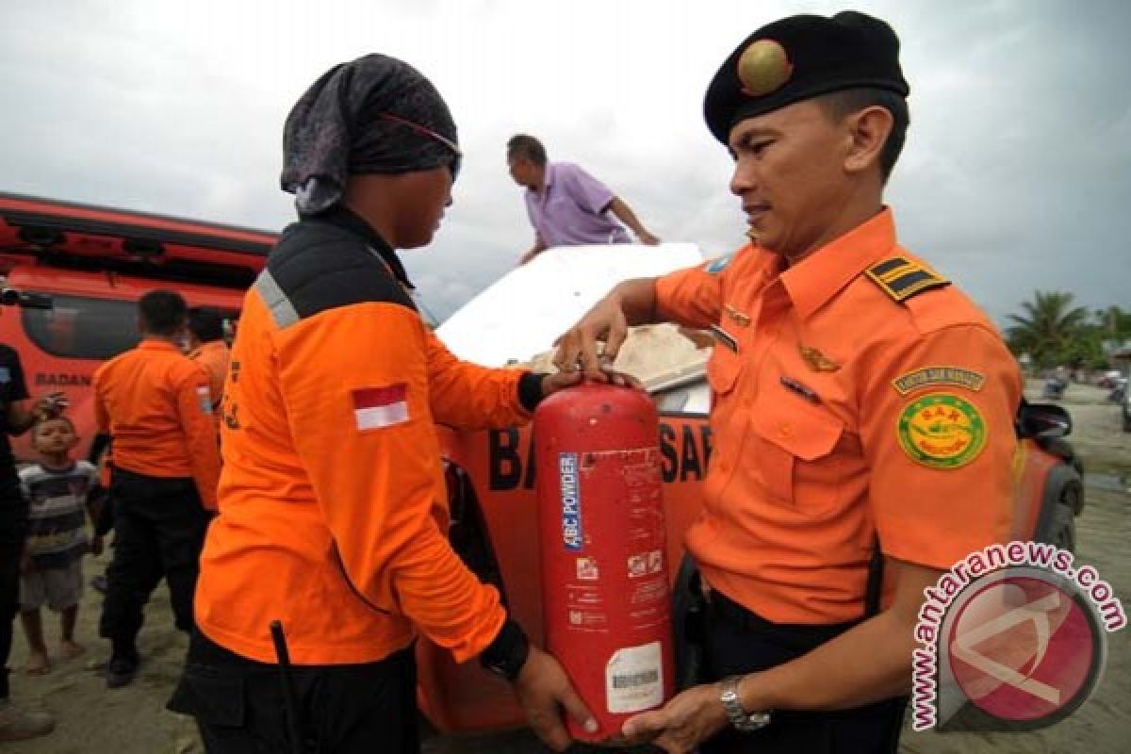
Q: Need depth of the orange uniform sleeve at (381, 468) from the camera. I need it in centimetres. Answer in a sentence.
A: The orange uniform sleeve at (381, 468) sits about 101.2 centimeters away.
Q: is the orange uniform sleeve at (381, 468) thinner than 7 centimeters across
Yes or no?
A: no
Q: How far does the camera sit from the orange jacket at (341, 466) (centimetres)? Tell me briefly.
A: Roughly 101.1 centimeters from the viewpoint.
